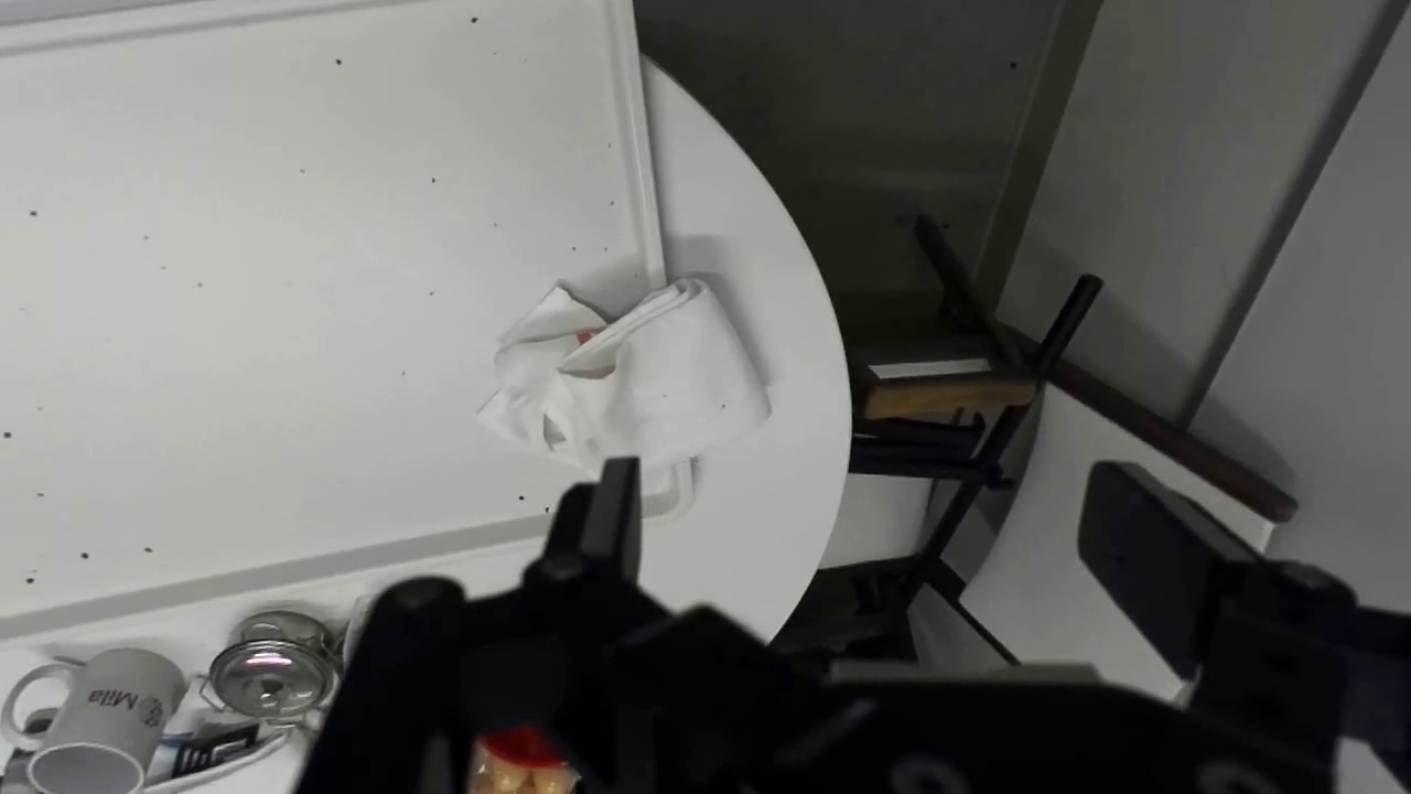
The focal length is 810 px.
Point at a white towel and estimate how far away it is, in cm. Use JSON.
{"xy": [639, 387], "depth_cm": 59.7}
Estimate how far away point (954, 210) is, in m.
1.481
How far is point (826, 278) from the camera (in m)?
1.505
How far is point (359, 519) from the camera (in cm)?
68.4
